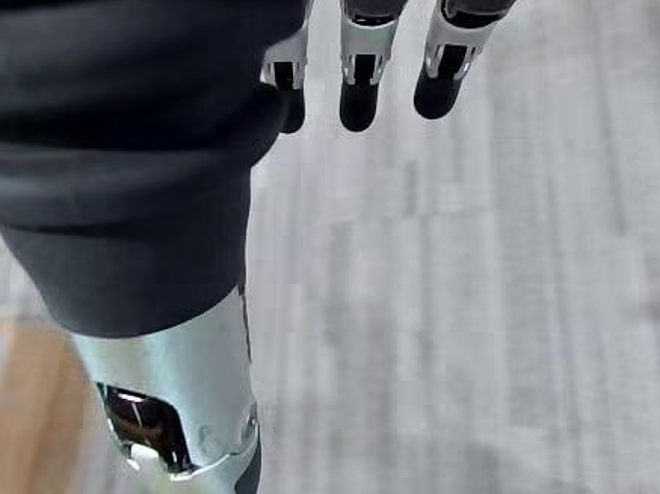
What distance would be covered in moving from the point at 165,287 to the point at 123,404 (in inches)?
1.64

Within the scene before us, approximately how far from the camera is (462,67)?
0.144 metres

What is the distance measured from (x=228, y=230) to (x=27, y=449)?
1038mm

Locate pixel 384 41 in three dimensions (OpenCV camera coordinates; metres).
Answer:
(0.016, -0.063, 0.140)

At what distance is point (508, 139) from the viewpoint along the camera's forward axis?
67.3cm

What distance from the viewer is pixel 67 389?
919 mm

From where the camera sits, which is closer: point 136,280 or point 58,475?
point 136,280

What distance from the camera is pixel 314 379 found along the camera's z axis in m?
0.699

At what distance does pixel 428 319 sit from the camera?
25.54 inches

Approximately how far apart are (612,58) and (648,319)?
1.145ft

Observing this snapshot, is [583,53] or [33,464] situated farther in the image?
[33,464]

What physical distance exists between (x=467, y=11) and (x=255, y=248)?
2.473 ft

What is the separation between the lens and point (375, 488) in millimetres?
616

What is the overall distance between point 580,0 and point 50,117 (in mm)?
829

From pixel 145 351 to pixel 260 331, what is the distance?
2.333 feet

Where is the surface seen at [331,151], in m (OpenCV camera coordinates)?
(0.001, -0.169, 0.809)

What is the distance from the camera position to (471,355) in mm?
610

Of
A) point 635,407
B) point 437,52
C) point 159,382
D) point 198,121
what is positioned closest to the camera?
point 198,121

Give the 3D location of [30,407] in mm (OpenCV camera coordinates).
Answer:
(-577, 309, 854)

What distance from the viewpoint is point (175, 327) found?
0.071m

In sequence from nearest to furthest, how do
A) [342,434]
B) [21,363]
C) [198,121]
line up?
[198,121] → [342,434] → [21,363]

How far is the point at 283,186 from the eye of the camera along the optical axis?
839 millimetres

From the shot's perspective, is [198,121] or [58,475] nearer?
[198,121]
